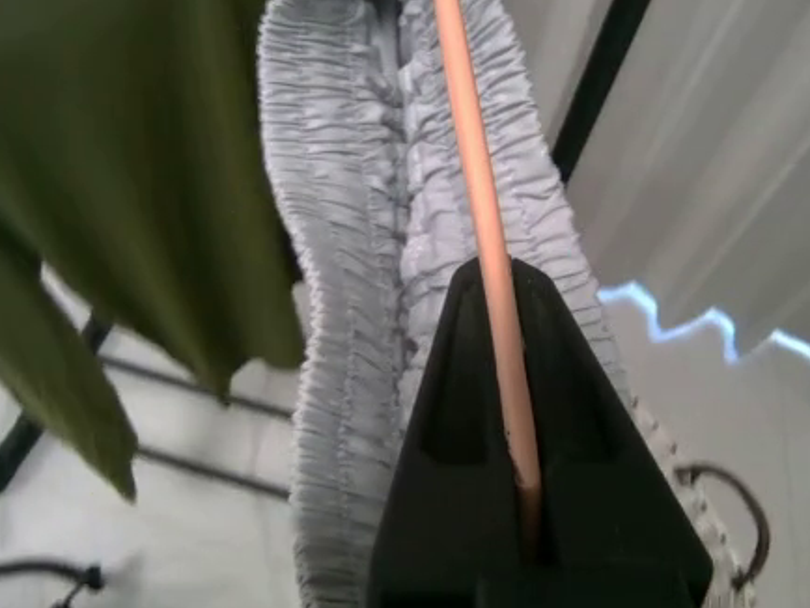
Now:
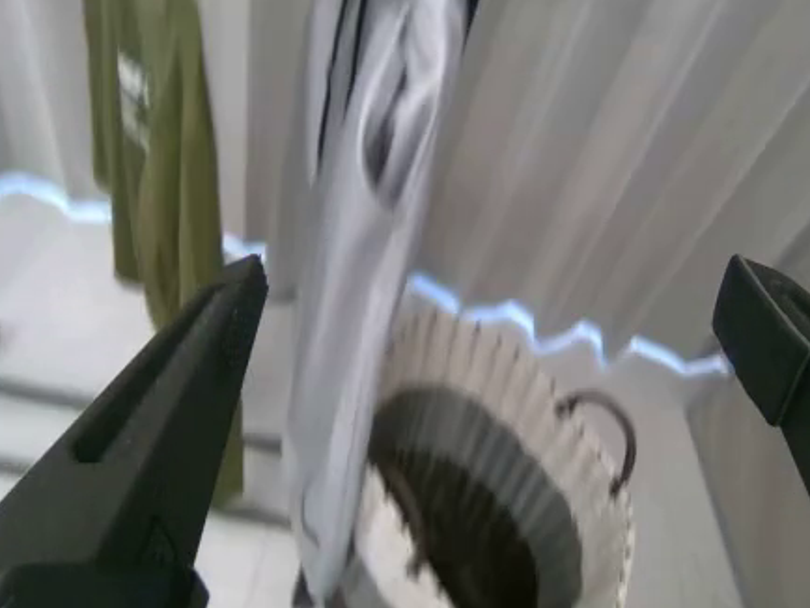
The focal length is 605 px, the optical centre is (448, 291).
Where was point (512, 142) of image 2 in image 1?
[648, 121]
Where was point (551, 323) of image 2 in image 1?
[677, 308]
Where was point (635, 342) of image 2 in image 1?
[775, 334]
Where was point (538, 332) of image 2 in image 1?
[661, 316]
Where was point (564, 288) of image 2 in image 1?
[696, 274]
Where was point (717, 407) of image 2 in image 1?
out of view
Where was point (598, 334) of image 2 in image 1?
[730, 323]
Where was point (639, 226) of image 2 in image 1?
[796, 217]
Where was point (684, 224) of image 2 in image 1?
out of view
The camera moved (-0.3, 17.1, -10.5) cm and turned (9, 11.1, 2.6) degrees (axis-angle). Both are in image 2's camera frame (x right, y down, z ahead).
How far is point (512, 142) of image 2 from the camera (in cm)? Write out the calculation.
Match in image 1: (648, 121)
Lens distortion: small
Without the rotation = (648, 121) rotated by (-9, -11.1, -2.6) degrees = (515, 219)
Parallax in y = 219 - 142 = 77 px
Pixels from centre = 219 - 291 = -72 px
Depth = (focal length * move down - pixels from centre * move ahead) / parallax = (605 * 17.1 - (-72) * (-10.5)) / 77 = (10345.5 - 756) / 77 = 9589.5 / 77 = 124.5 cm
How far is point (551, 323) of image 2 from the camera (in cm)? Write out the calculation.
Match in image 1: (677, 308)
Lens distortion: small
Without the rotation = (677, 308) rotated by (-9, -11.1, -2.6) degrees = (556, 394)
Parallax in y = 394 - 323 = 71 px
Pixels from centre = 394 - 291 = 103 px
Depth = (focal length * move down - pixels from centre * move ahead) / parallax = (605 * 17.1 - 103 * (-10.5)) / 71 = (10345.5 - (-1081.5)) / 71 = 11427 / 71 = 160.9 cm
